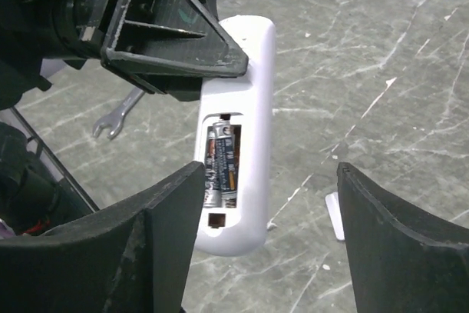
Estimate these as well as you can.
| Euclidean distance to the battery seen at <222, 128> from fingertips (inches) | 2.0 |
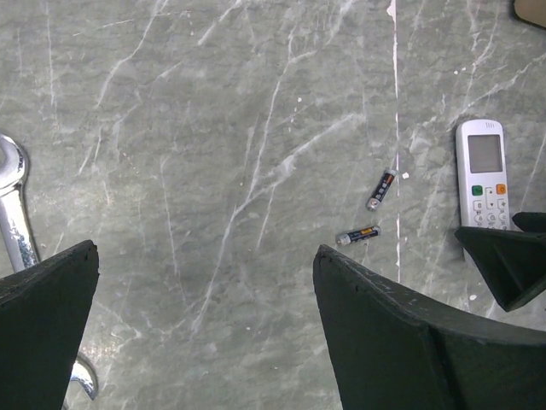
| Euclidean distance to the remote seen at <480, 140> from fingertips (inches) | 13.3 |
